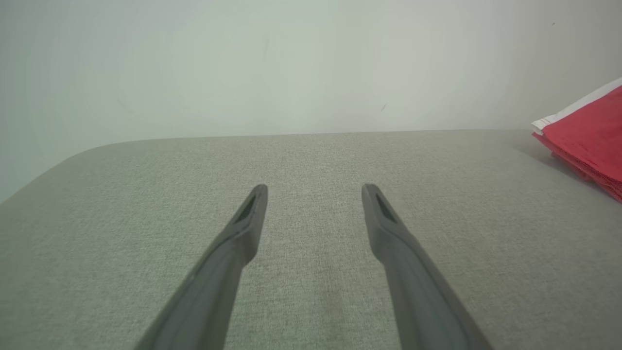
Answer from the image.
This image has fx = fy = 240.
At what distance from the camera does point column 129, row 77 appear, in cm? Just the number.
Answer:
47.0
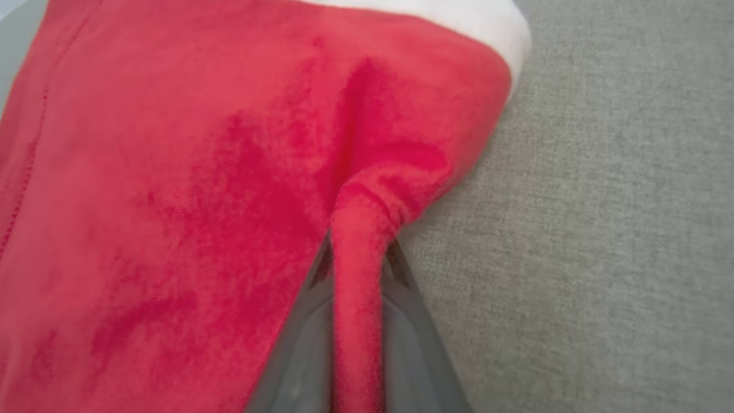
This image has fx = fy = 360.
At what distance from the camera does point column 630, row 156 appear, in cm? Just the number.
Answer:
10.3
